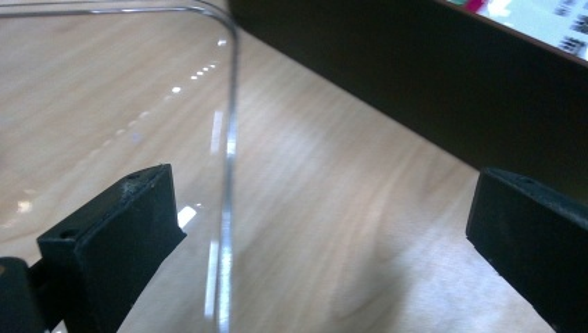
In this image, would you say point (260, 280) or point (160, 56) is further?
point (160, 56)

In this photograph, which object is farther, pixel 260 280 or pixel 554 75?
pixel 260 280

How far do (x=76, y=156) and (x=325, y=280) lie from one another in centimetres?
13.0

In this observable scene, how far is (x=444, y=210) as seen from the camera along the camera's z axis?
13.1 centimetres

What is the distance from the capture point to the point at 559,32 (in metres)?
0.11

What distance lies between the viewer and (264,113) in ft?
0.51

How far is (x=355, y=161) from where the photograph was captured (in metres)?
0.14

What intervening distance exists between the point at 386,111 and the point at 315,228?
2.72 inches

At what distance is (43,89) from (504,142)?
228 mm

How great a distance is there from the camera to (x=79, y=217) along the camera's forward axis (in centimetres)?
5.9

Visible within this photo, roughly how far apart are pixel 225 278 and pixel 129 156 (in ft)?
0.25

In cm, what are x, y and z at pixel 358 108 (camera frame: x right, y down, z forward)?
(3.3, -3.0, 15.6)

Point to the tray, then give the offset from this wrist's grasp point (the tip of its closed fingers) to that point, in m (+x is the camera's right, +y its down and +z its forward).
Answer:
(388, 90), offset (0.034, -0.043, 0.026)

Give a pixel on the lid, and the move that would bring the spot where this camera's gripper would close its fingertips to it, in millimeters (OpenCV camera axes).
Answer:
(225, 208), offset (-40, 11, 18)

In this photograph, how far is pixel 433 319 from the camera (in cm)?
11.2

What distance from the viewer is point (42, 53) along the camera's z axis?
17.7 centimetres

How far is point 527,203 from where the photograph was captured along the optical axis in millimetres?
65

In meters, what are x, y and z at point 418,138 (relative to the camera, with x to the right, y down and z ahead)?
(0.061, -0.014, 0.147)

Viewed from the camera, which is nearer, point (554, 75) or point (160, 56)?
point (554, 75)
